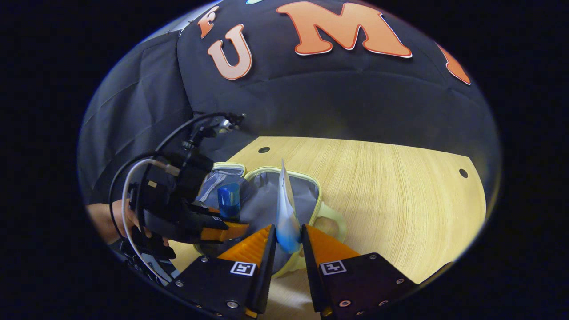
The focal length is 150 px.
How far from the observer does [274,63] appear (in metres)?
0.368

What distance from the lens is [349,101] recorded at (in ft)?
1.296

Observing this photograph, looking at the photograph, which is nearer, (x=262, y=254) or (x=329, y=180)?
(x=262, y=254)

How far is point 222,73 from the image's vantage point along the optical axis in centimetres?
45.9

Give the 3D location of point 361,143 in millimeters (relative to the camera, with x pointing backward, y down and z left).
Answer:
(-492, -130, -297)

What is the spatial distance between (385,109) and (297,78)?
1.032ft

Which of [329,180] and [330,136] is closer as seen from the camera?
[329,180]

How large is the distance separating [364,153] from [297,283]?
472 millimetres

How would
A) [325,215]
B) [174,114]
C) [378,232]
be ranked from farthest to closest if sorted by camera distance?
[174,114] → [325,215] → [378,232]

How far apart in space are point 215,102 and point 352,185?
0.771 meters

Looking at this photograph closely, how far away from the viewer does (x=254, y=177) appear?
383mm

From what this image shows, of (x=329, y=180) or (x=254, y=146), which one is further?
(x=254, y=146)

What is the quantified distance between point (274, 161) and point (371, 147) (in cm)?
36.8

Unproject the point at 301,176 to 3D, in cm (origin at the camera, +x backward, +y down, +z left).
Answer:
(-34.3, 0.7, -4.3)

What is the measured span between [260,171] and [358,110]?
391 millimetres

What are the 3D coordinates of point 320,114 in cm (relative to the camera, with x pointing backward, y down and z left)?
(-49.2, -25.2, -13.9)

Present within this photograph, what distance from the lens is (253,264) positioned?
2.83 inches

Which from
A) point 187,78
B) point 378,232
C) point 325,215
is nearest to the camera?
point 378,232

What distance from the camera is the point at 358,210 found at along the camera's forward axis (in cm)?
29.8

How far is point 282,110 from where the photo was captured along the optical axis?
54.9cm

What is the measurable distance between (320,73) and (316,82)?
3.8 centimetres

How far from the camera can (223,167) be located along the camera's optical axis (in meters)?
0.457

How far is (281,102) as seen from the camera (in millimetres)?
513
